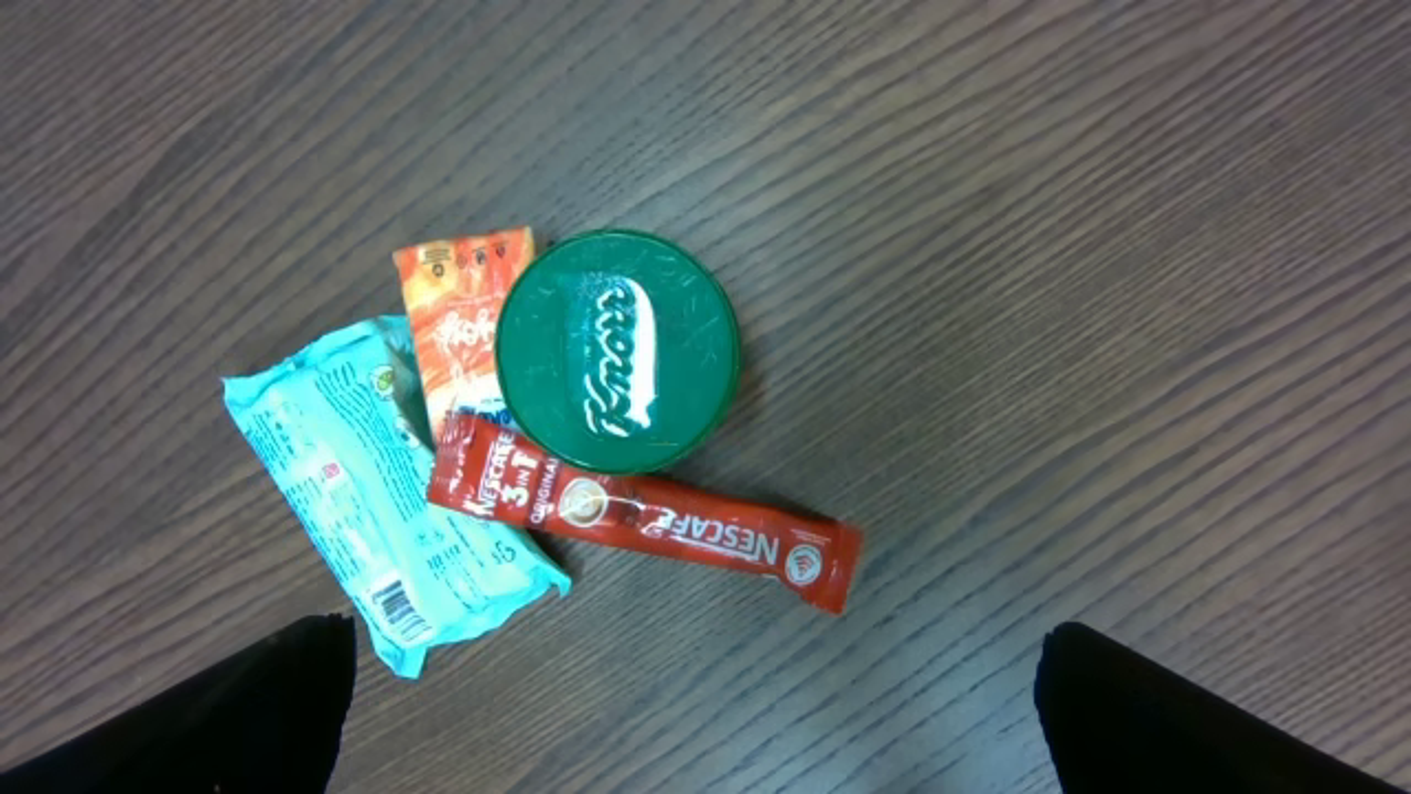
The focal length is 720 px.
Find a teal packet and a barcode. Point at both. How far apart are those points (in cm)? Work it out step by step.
Teal packet: pixel (437, 572), depth ≈ 26.0 cm
Barcode: pixel (404, 620), depth ≈ 26.4 cm
Offset across the image ≈ 2.4 cm
Depth offset = 26.4 − 26.0 = 0.4 cm
Straight-line distance = √(offset across the image² + depth offset²) = √(2.4² + 0.4²) = 2.4 cm
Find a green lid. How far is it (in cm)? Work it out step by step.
Location: (620, 334)
Edges: (531, 266), (702, 438)
Size in the image = √((702 − 531)² + (438 − 266)²) = 243 px
Real size ≈ 6.6 cm
Distance = focal length × real size ÷ size in the image = 720 × 6.6 ÷ 243 = 19.6 cm
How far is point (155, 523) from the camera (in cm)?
28.8
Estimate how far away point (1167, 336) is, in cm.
26.3
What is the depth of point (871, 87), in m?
0.26
